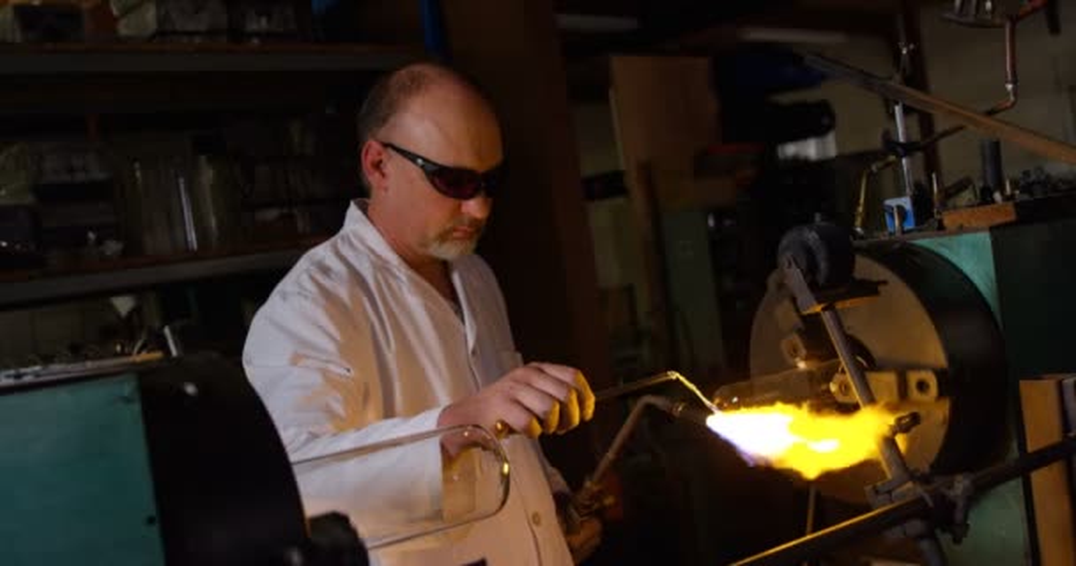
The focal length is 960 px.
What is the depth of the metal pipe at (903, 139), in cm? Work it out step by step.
Edges: (898, 103), (910, 196)
Actual span ≈ 12.6 cm
Apparent span = √((910 − 898)² + (196 − 103)²) = 94 px
Distance = focal length × actual span ÷ apparent span = 960 × 12.6 ÷ 94 = 128.7 cm
